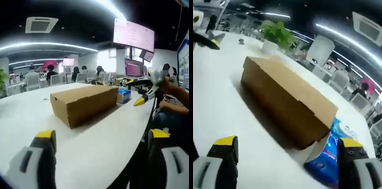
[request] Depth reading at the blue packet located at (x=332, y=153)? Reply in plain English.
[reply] 15.0 cm, roughly.
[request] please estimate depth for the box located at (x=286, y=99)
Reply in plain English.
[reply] About 20.1 cm.
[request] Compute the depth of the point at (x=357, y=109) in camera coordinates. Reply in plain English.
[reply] I'd say 194.5 cm.
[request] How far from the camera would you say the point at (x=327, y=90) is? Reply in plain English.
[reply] It's about 79.9 cm away.
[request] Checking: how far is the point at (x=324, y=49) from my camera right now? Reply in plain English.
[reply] It's about 419.6 cm away.
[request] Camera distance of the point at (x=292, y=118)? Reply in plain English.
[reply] 20.0 cm from the camera.
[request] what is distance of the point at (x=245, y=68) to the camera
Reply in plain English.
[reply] The depth is 27.5 cm.
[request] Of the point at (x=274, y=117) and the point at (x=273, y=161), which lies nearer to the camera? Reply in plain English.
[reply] Looks like the point at (x=273, y=161).
